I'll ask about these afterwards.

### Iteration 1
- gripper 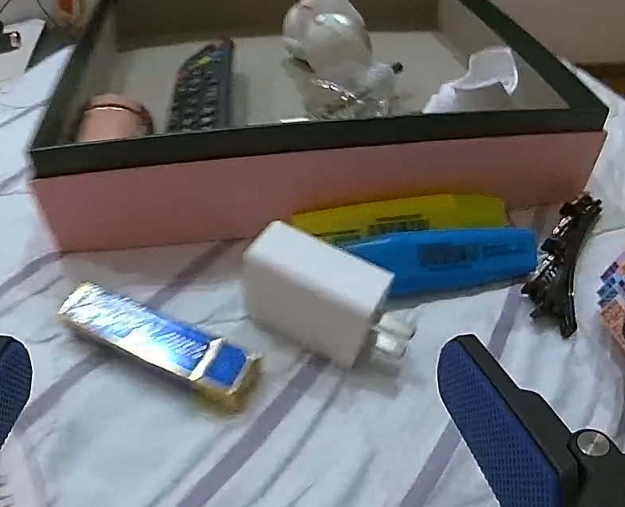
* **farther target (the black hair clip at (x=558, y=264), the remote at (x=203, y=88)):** The remote
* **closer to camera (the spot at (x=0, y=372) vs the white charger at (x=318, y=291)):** The spot at (x=0, y=372)

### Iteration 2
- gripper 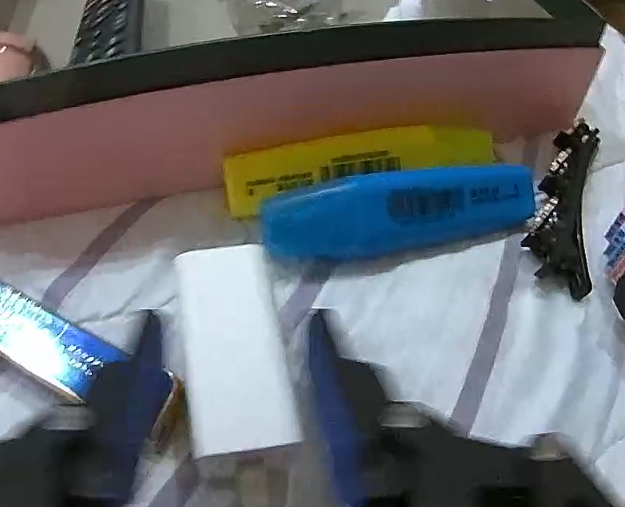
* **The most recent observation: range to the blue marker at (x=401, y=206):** 15.5 centimetres
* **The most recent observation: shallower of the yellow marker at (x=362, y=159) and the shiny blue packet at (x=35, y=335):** The shiny blue packet
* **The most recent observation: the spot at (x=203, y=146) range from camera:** 15.4 centimetres
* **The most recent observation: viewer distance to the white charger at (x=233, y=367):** 8.9 centimetres
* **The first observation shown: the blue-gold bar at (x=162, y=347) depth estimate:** 16.7 centimetres
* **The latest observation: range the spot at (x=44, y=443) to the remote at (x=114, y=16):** 19.3 centimetres
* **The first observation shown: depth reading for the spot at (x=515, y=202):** 23.8 centimetres
